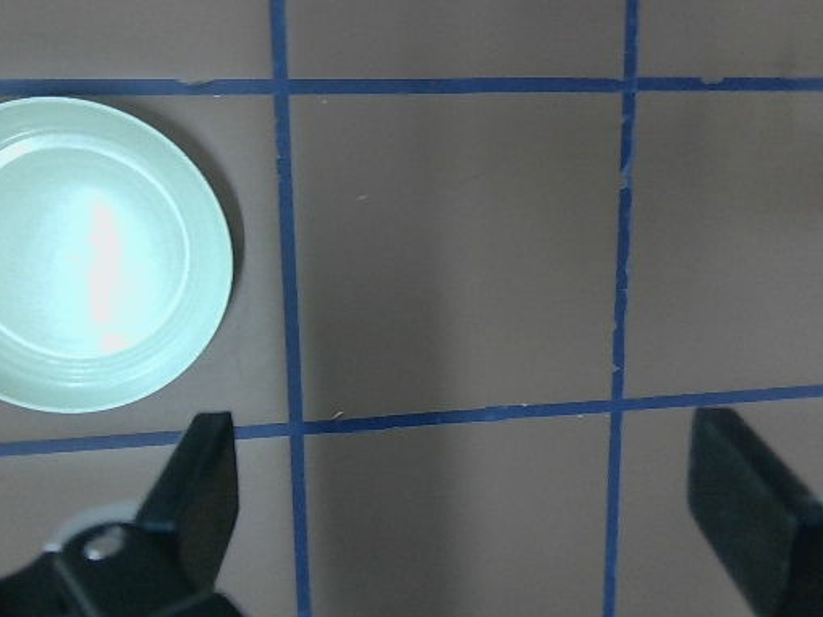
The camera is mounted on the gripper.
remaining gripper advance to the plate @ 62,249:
31.4 centimetres
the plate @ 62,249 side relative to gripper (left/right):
left
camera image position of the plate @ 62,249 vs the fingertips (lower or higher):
higher
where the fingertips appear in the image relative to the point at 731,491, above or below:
above
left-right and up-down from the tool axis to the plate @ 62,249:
left 23.7 centimetres / down 3.1 centimetres
